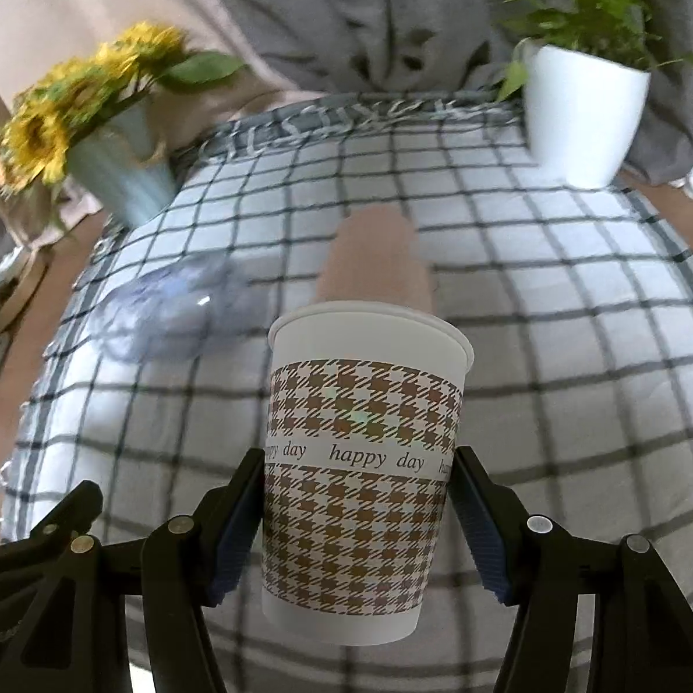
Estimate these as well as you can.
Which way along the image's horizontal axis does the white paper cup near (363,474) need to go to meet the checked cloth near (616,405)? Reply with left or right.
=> right
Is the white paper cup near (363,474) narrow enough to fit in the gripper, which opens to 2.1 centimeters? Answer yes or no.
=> no
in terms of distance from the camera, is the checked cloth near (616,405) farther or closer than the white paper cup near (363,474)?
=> farther
